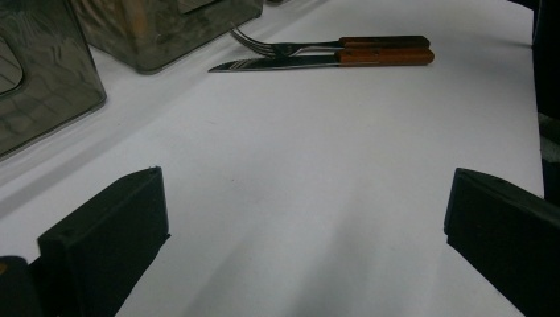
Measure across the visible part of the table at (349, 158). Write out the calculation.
Real size ≈ 33.5 cm
Opposite edges: (8, 158), (539, 158)
Size in pixels = 539 - 8 = 531 px
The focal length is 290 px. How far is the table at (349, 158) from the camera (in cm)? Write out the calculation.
Depth = focal length · real size / size in pixels = 290 · 33.5 / 531 = 18.3 cm
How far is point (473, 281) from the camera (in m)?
0.140
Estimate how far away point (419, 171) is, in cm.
18.3
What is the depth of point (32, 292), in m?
0.045
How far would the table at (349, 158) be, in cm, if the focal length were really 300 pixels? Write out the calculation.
Depth = focal length · real size / size in pixels = 300 · 33.5 / 531 = 18.9 cm
